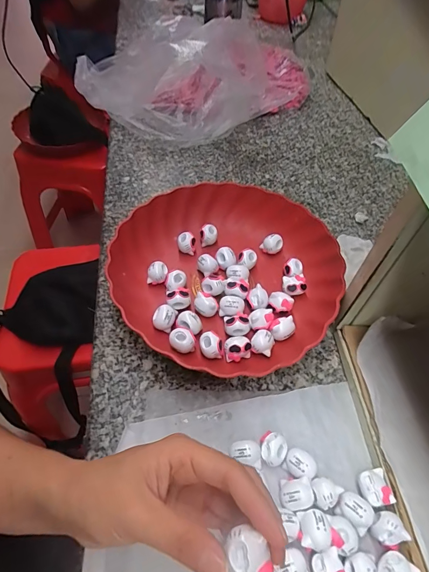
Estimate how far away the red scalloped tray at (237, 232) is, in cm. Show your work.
Edge pixels: (105, 274), (344, 274)
True size ≈ 26.8 cm
Apparent size = 344 − 105 = 239 px
Focal length ≈ 350 px
Distance = focal length × true size / apparent size = 350 × 26.8 / 239 = 39.2 cm
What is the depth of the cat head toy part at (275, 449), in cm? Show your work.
Edge pixels: (273, 432), (273, 467)
True size ≈ 2.9 cm
Apparent size = 467 − 432 = 35 px
Distance = focal length × true size / apparent size = 350 × 2.9 / 35 = 29.0 cm
